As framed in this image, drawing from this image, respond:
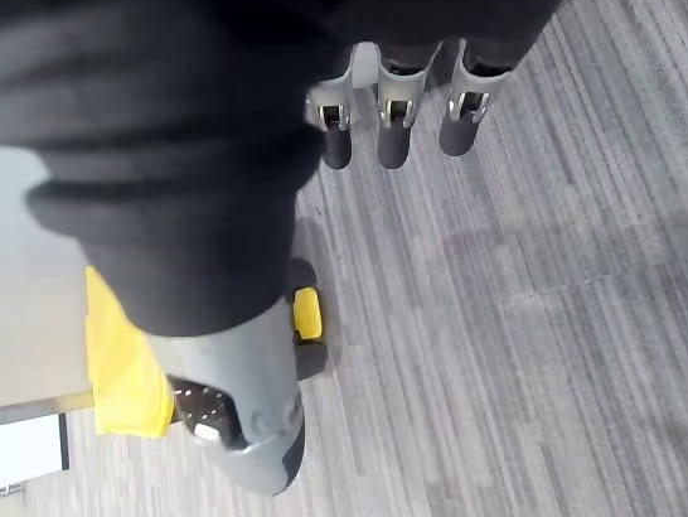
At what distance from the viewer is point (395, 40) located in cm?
6.9

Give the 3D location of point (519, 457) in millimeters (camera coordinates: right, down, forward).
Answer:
(272, 308, 599)

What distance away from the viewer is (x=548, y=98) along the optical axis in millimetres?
597

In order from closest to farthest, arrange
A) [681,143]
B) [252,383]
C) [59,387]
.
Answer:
[252,383]
[681,143]
[59,387]

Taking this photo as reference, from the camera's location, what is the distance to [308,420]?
3.098 feet

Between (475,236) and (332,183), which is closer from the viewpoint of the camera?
(475,236)

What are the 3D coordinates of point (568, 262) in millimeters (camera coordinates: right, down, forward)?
(328, 6, 567)

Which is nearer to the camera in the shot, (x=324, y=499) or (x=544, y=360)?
(x=544, y=360)

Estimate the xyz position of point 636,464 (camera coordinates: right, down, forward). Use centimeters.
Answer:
(37.7, 26.6, 49.8)

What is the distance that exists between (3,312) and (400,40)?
101.1 centimetres

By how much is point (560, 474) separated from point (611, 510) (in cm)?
6.8

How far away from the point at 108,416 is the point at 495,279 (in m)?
0.74

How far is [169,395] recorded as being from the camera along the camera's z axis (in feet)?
2.05

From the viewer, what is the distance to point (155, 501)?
153.5cm

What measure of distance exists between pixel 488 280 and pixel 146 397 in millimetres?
593

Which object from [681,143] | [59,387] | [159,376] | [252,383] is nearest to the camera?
[252,383]

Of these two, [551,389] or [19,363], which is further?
[19,363]

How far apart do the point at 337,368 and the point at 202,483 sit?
796 millimetres

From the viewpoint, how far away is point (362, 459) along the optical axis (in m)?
0.82

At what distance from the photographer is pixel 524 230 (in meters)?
0.61

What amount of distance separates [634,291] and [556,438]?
0.23m

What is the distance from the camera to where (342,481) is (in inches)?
33.58

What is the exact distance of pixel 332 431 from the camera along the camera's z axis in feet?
2.90
